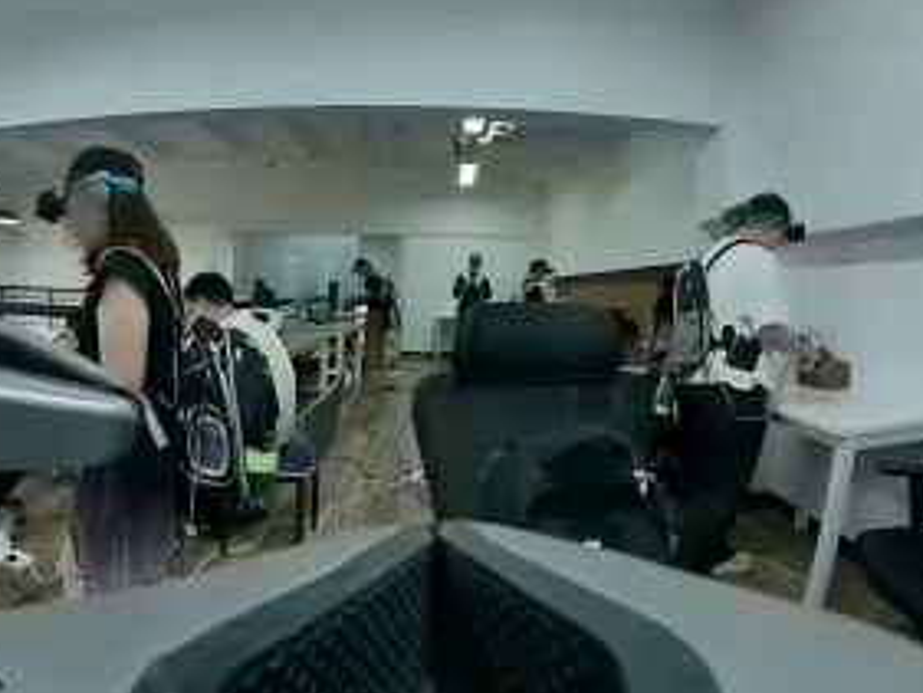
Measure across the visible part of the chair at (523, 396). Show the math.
Real size ≈ 47.0 cm
Edge pixels: (414, 434), (622, 362)
Apparent size = √((622 - 414)² + (434 - 362)²) = 220 px
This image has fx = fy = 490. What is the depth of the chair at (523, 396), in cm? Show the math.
Depth = focal length × real size / apparent size = 490 × 47.0 / 220 = 104.7 cm
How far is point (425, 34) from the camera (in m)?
2.561
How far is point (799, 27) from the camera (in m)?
1.933
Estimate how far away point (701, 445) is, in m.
1.648
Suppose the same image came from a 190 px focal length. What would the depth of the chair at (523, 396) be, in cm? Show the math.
Depth = focal length × real size / apparent size = 190 × 47.0 / 220 = 40.6 cm
